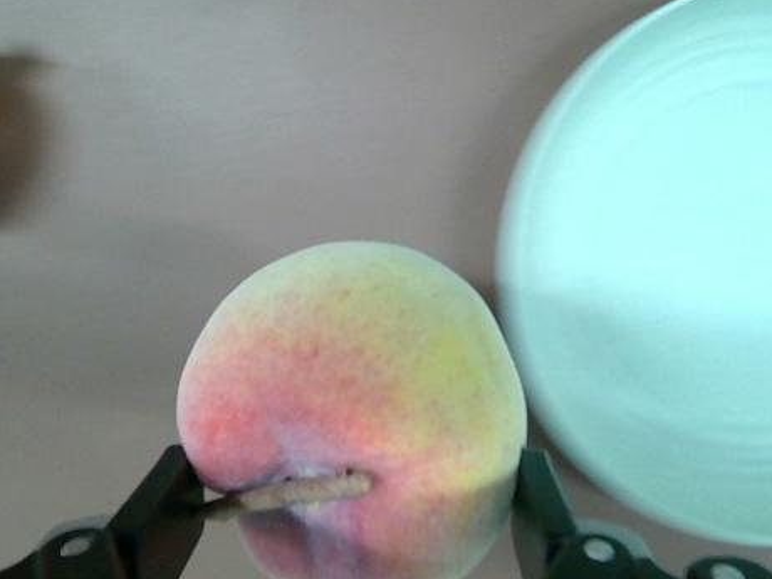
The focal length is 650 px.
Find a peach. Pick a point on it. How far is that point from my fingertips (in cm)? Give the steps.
Where the fingertips would meet: at (362, 472), depth ~ 16.4 cm
Peach: at (354, 358), depth ~ 13.0 cm
Ahead = object depth - fingertip depth = 13.0 - 16.4 = -3.4 cm
Right of the fingertips ~ 0.1 cm
Down from the fingertips ~ -3.5 cm
Total distance = sqrt(ahead**2 + right**2 + down**2) = sqrt((-3.4)**2 + 0.1**2 + (-3.5)**2) = 4.9 cm
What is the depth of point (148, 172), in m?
0.284
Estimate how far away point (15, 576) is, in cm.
10.9
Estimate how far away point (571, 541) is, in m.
0.112
